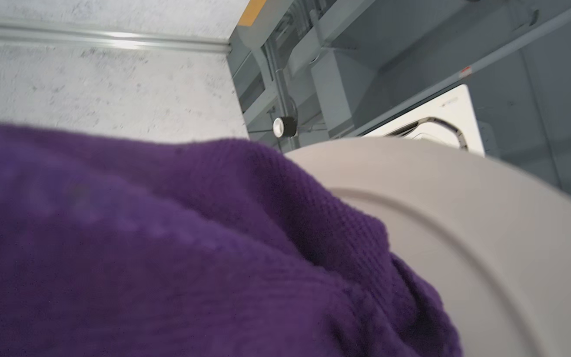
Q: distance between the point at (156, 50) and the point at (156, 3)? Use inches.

The distance is about 4.7 inches.

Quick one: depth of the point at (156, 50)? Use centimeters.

About 76.8 centimeters.

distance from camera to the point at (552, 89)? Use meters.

I'd say 1.468 meters.

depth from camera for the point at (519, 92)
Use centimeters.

Somewhere near 157.3 centimeters.

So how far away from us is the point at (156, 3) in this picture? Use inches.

Estimated at 26.5 inches.

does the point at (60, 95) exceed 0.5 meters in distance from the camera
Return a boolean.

true

